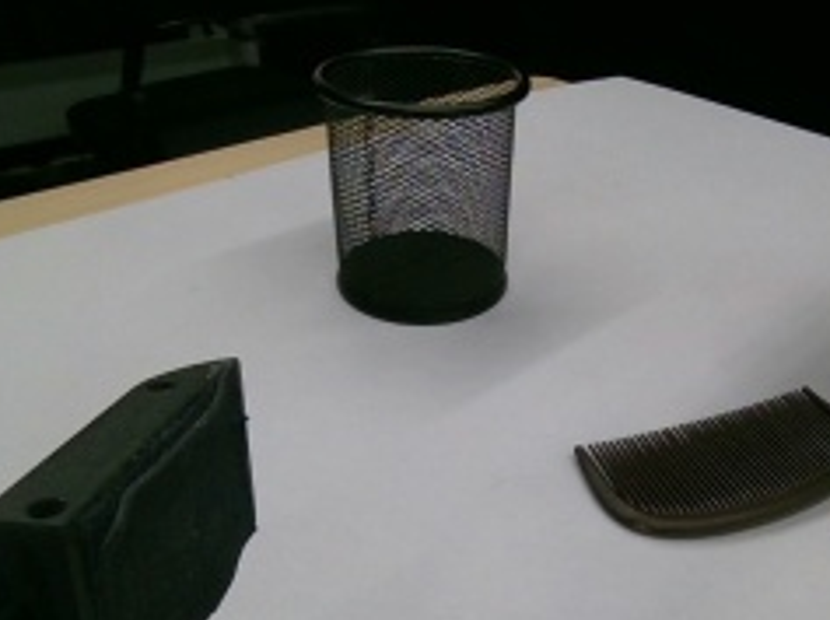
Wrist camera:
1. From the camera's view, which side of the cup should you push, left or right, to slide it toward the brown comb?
Left.
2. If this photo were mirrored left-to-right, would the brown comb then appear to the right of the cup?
No.
